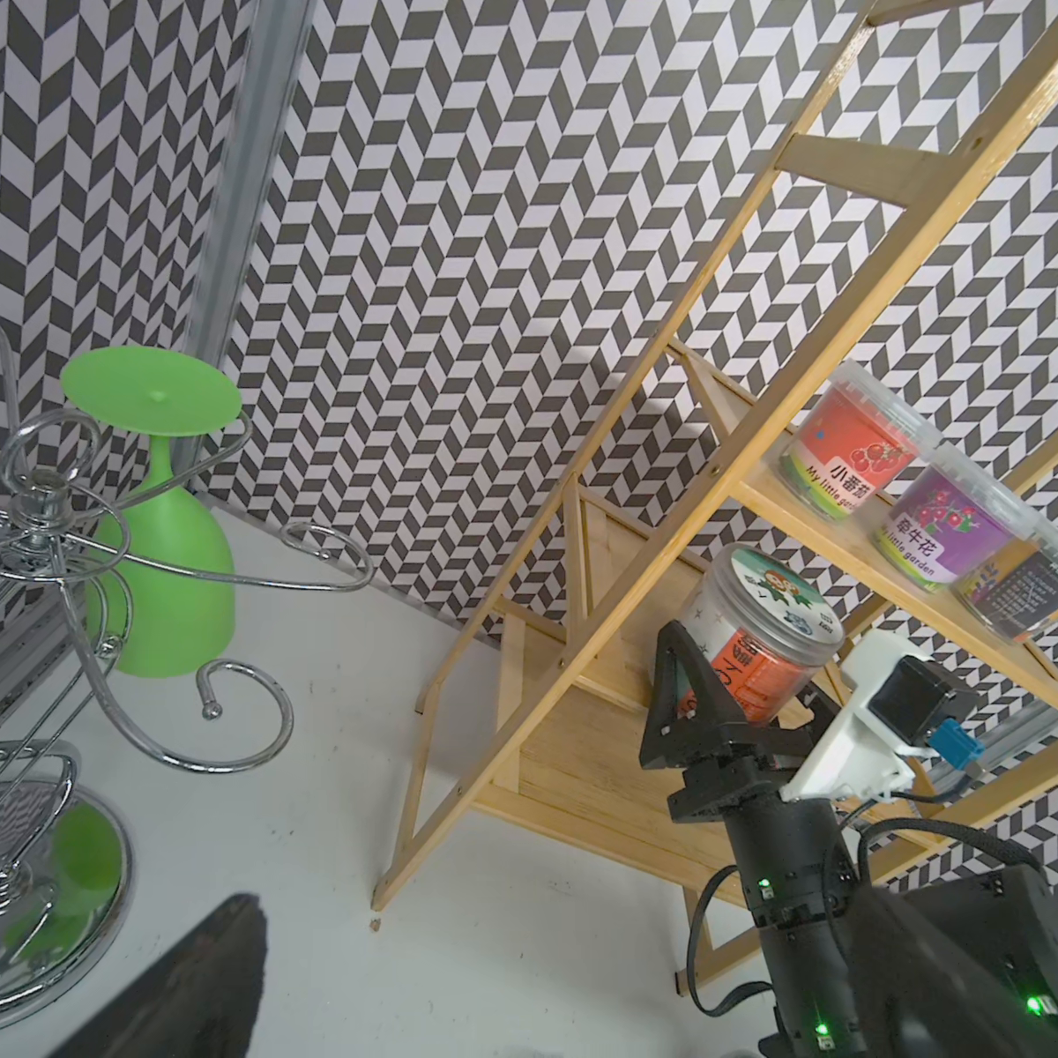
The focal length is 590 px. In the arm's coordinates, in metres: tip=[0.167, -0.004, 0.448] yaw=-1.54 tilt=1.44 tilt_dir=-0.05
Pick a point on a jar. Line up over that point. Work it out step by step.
Jar: pixel (762, 622)
Where the gripper would land: below the picture
Gap right in the picture ≈ 0.184 m
Gap up in the picture ≈ 0.215 m
Picture right, in the arm's axes = (cos(yaw), sin(yaw)) = (cos(-1.54), sin(-1.54)) = (0.031, -1.000)
Picture up, in the arm's axes = (-sin(yaw), cos(yaw)) = (1.000, 0.031)
Move = gap right × picture right + gap up × picture up = 0.184 × (0.031, -1.000) + 0.215 × (1.000, 0.031) = (0.221, -0.177) m
New position = tip + move = (0.167, -0.004) + (0.221, -0.177) = (0.388, -0.181) m
Length of the move = √(0.221² + (-0.177)²) = 0.283 m
Lined up to begin with (within 0.02 m)? 0.283 ≥ 0.02, so no
